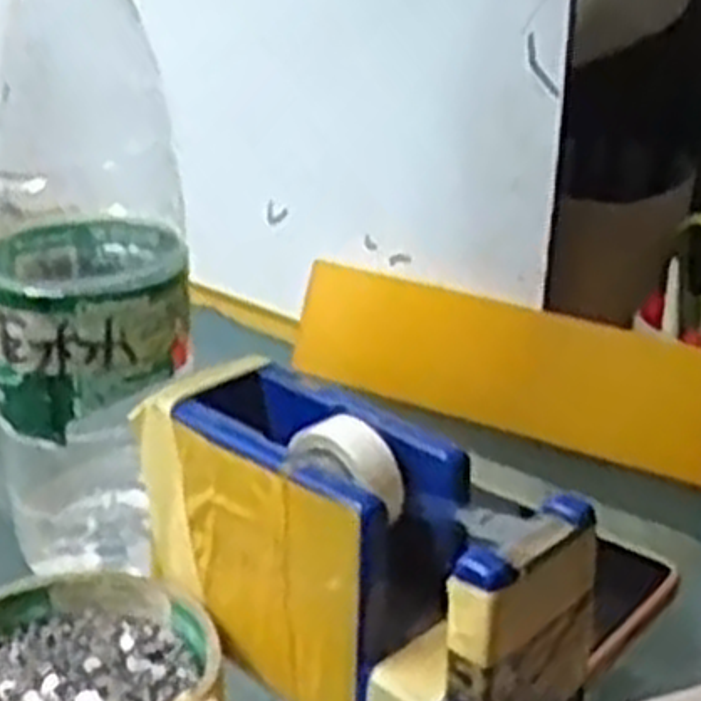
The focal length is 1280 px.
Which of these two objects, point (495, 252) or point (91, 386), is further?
point (495, 252)

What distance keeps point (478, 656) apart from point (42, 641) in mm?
147

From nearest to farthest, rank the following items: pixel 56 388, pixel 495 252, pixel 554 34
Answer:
pixel 56 388, pixel 554 34, pixel 495 252

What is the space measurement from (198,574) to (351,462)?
2.62 inches

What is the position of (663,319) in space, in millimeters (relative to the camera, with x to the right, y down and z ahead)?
(128, -12, 540)

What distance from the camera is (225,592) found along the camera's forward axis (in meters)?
0.375

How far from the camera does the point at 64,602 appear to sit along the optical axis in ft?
1.301

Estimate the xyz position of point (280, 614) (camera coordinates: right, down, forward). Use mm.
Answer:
(-20, 75, 359)

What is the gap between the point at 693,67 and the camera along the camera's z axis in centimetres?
57.4

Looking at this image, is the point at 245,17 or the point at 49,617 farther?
the point at 245,17

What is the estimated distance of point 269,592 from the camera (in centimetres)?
36.1

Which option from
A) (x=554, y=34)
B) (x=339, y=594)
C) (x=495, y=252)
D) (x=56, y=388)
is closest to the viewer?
(x=339, y=594)

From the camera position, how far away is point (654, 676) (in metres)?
0.659

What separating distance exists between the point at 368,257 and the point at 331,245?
2.3 cm

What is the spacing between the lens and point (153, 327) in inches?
15.03

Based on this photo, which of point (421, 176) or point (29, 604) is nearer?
point (29, 604)

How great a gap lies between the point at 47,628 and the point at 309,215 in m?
0.266

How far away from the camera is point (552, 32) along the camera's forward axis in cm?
47.6

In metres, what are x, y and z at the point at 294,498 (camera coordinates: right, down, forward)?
(-0.015, 0.040, 0.341)

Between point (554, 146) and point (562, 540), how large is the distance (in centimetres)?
21.3

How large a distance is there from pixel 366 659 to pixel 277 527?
1.69 inches

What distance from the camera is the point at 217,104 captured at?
0.600 metres

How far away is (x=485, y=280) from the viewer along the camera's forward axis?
0.542m
